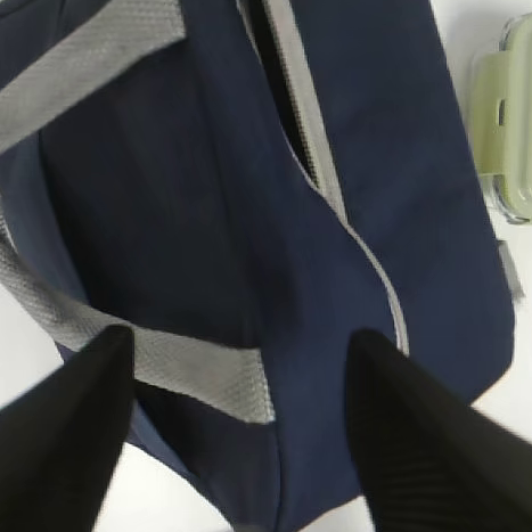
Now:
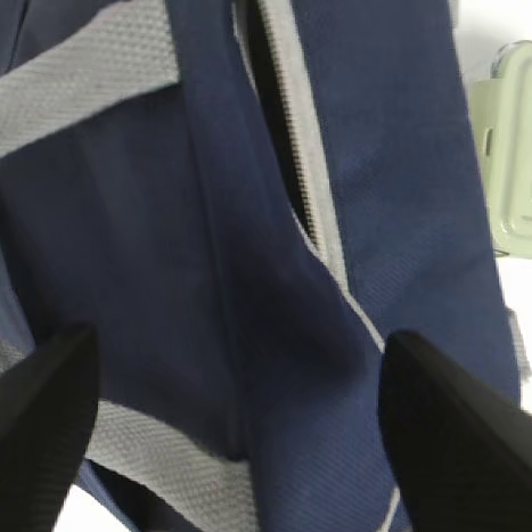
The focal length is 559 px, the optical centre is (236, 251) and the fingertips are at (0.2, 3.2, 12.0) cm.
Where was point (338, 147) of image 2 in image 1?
[331, 96]
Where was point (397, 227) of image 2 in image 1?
[388, 161]
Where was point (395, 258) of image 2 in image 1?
[388, 188]
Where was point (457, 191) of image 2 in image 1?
[442, 133]
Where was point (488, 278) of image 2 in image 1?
[474, 207]
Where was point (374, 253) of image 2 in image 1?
[368, 183]
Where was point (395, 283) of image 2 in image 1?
[389, 210]
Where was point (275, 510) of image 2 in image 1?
[282, 383]
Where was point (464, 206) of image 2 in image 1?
[449, 145]
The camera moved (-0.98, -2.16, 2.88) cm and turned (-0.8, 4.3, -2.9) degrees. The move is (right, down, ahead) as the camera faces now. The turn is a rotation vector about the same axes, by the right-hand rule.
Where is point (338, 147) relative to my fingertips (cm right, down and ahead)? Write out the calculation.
Match in image 1: (331, 96)
Lens distortion: small
Without the rotation = (331, 96) rotated by (0.8, -4.3, 2.9) degrees = (296, 93)
Parallax in y = 93 − 147 = -54 px
Pixels from centre = 93 − 251 = -158 px
Depth = (focal length × move down − pixels from centre × move ahead) ÷ parallax = (559 × (-2.16) − (-158) × 2.88) ÷ (-54) = (-1207.44 − (-455.04)) ÷ (-54) = -752.4 ÷ (-54) = 13.9 cm
Right of the camera = (x − centre x) × depth ÷ focal length = (338 − 236) × 13.9 ÷ 559 = 2.5 cm
Down from the camera = (y − centre y) × depth ÷ focal length = (147 − 251) × 13.9 ÷ 559 = -2.6 cm
Offset = (right, down, depth) − fingertips = (2.5, -2.6, 13.9) − (0.2, 3.2, 12.0) = (2.3, -5.8, 1.9) cm
Between the fingers? no
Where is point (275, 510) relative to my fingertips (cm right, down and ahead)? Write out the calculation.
Match in image 1: (282, 383)
Lens distortion: small
Without the rotation = (282, 383) rotated by (0.8, -4.3, 2.9) degrees = (233, 376)
Parallax in y = 376 − 510 = -134 px
Pixels from centre = 376 − 251 = 125 px
Depth = (focal length × move down − pixels from centre × move ahead) ÷ parallax = (559 × (-2.16) − 125 × 2.88) ÷ (-134) = (-1207.44 − 360) ÷ (-134) = -1567.44 ÷ (-134) = 11.7 cm
Right of the camera = (x − centre x) × depth ÷ focal length = (275 − 236) × 11.7 ÷ 559 = 0.8 cm
Down from the camera = (y − centre y) × depth ÷ focal length = (510 − 251) × 11.7 ÷ 559 = 5.4 cm
Offset = (right, down, depth) − fingertips = (0.8, 5.4, 11.7) − (0.2, 3.2, 12.0) = (0.6, 2.2, -0.3) cm
Between the fingers? no
